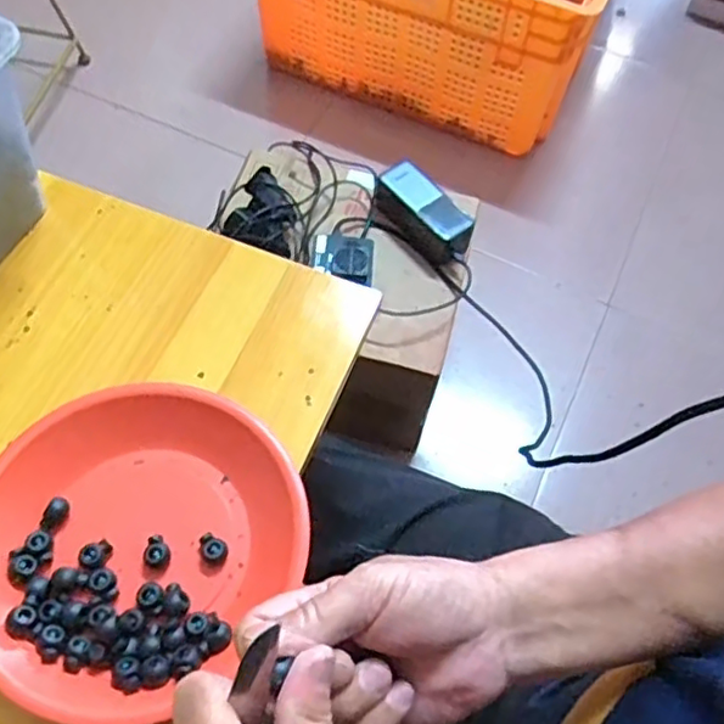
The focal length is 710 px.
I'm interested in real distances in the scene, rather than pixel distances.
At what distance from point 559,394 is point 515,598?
77.0 centimetres

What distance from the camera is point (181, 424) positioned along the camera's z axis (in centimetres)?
45.5

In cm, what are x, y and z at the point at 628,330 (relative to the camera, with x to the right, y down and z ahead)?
(43.3, -5.1, 115.0)

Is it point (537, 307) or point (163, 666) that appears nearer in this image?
point (163, 666)

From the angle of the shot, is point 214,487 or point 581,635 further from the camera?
point 214,487

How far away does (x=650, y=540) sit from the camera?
1.166 feet

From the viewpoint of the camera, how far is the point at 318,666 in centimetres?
28.1

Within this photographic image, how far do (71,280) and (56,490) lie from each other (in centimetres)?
16.3

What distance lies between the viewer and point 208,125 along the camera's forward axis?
125.7cm

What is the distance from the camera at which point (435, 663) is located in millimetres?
310

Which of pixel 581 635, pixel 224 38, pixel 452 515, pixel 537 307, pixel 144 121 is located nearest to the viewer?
pixel 581 635

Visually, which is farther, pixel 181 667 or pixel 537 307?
pixel 537 307

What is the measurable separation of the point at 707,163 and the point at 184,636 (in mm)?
1377

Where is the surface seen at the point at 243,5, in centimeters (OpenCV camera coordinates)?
(-23.2, -70.2, 143.3)

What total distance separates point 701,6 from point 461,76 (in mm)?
660

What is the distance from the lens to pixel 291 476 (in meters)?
0.433

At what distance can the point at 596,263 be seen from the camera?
1.216 metres

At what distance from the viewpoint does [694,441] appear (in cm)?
105.6

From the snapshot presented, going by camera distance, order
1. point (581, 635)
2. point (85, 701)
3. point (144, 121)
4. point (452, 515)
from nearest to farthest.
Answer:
point (581, 635) < point (85, 701) < point (452, 515) < point (144, 121)

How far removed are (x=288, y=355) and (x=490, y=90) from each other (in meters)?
0.846

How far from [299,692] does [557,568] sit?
0.139 metres

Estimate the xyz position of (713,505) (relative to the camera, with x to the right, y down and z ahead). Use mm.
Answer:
(187, 76, 372)

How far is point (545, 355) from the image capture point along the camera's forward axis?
107.9 centimetres
